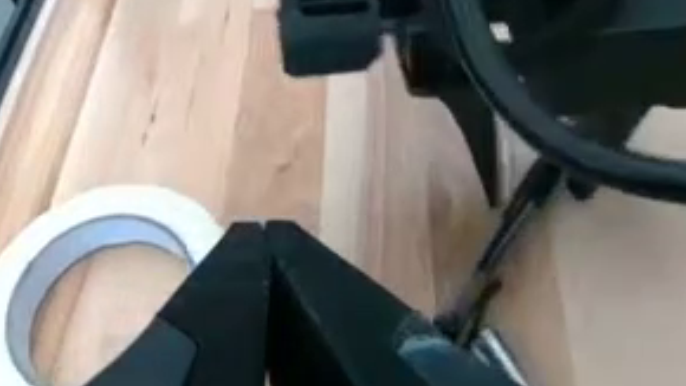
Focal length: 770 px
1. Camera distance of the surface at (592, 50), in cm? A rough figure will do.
approximately 20 cm
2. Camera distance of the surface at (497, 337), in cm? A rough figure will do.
approximately 29 cm
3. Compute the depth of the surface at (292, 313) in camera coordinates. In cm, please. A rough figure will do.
approximately 8 cm
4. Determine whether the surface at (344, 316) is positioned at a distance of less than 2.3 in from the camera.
no
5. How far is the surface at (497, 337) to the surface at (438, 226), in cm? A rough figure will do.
approximately 5 cm
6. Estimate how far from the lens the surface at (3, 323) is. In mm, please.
approximately 295 mm
